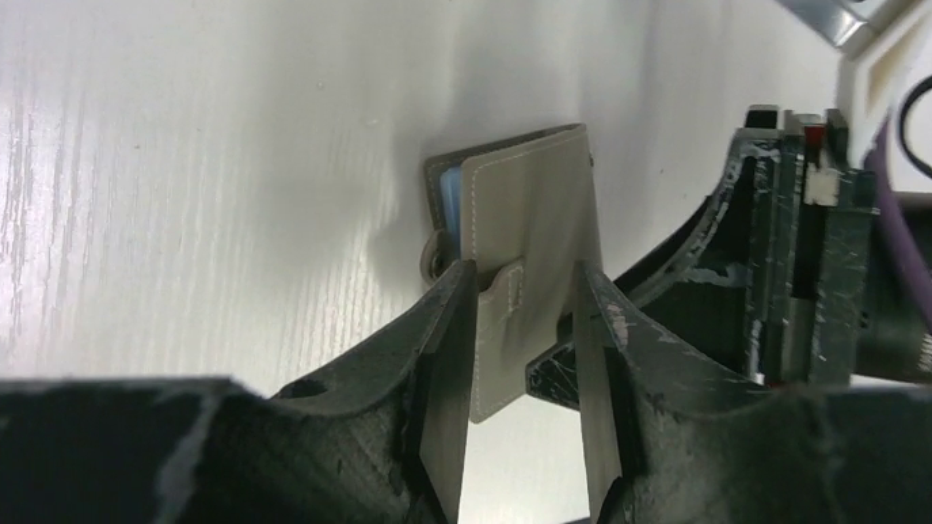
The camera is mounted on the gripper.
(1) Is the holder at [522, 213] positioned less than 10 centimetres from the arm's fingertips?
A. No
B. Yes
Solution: B
